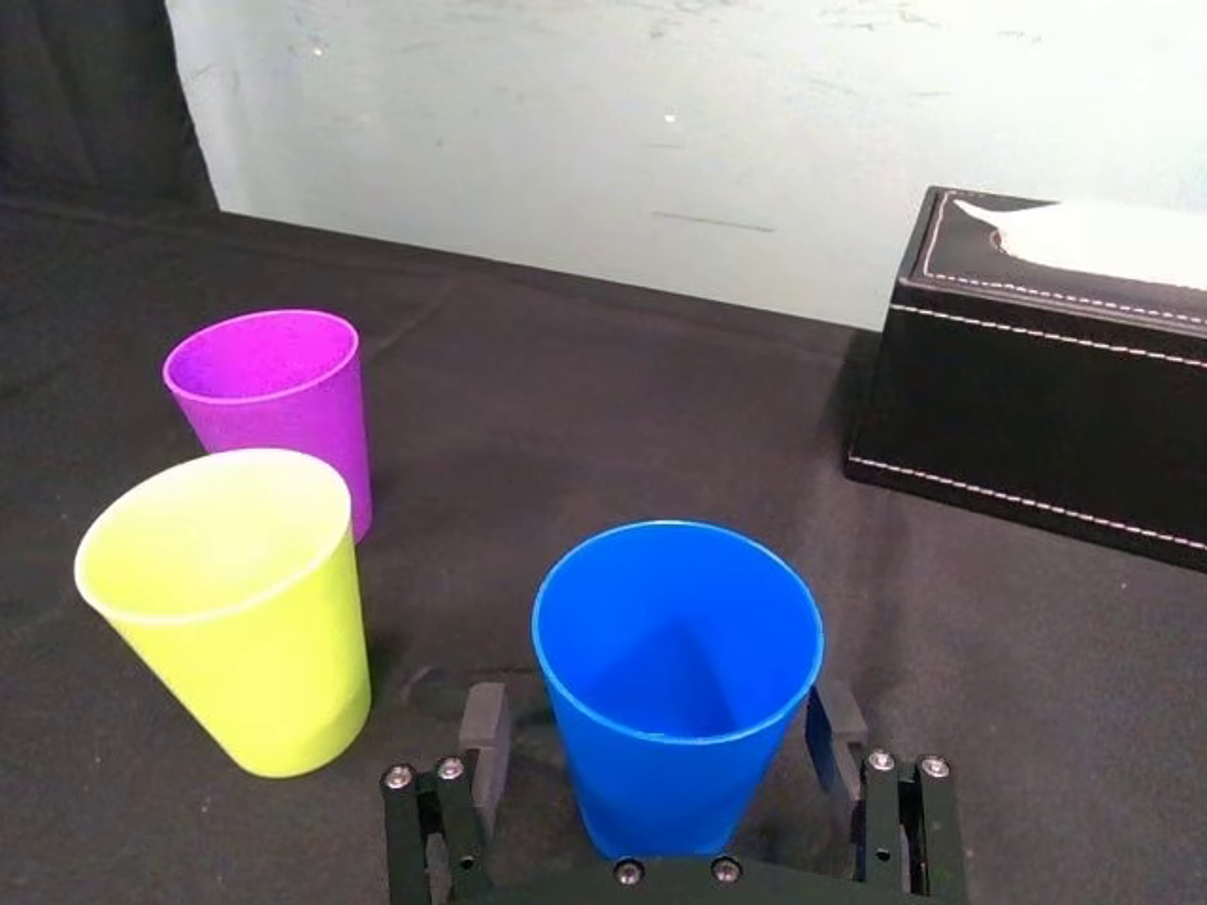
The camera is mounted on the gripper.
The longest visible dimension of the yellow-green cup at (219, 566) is 3.5 in.
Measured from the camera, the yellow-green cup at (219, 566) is 8.4 in away.
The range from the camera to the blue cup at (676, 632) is 7.9 in.
